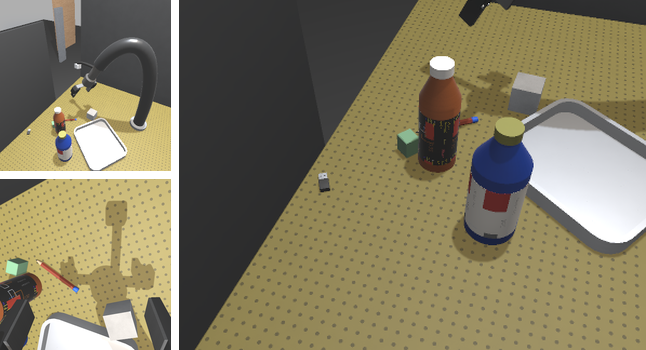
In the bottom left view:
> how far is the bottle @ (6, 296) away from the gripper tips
15.7 cm
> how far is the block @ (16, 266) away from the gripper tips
20.4 cm
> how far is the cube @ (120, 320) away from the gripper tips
12.7 cm
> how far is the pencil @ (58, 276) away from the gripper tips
17.0 cm
